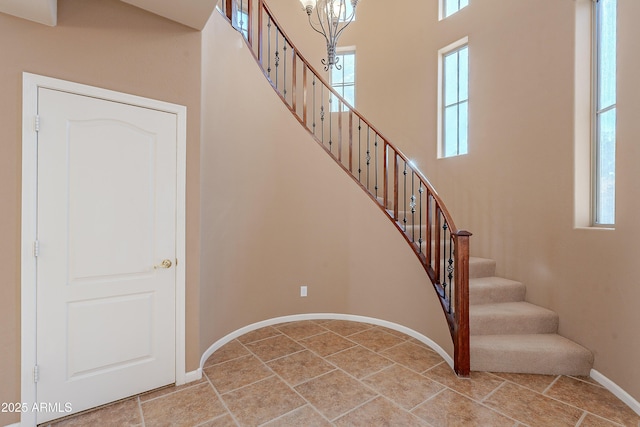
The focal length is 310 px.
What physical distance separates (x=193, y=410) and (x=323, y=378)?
39.0 inches

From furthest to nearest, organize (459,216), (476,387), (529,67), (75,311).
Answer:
1. (459,216)
2. (529,67)
3. (476,387)
4. (75,311)

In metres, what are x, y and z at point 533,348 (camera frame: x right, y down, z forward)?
(1.82, 1.15, 2.65)

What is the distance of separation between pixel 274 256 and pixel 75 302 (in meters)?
1.98

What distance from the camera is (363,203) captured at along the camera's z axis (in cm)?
378

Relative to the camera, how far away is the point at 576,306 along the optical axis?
9.13 feet

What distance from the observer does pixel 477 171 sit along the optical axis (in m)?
4.02

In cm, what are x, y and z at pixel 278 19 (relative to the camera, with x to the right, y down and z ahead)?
(-69, -321, 515)

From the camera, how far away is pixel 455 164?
4.32 metres

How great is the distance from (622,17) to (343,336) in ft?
12.1

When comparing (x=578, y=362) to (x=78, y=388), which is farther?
(x=578, y=362)

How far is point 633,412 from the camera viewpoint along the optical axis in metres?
2.14

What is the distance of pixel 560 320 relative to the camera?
295 centimetres

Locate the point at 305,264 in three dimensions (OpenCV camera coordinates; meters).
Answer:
(-0.18, 0.64, 3.92)

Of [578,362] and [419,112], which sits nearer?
[578,362]

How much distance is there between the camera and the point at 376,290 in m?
3.77

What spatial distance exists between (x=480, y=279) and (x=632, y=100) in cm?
209

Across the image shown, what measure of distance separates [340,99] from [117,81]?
2361mm

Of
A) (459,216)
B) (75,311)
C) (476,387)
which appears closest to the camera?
(75,311)

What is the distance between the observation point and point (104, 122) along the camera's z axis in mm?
2129

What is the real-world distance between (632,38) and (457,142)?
2.16m

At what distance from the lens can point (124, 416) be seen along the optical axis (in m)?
2.05

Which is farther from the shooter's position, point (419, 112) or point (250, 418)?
point (419, 112)
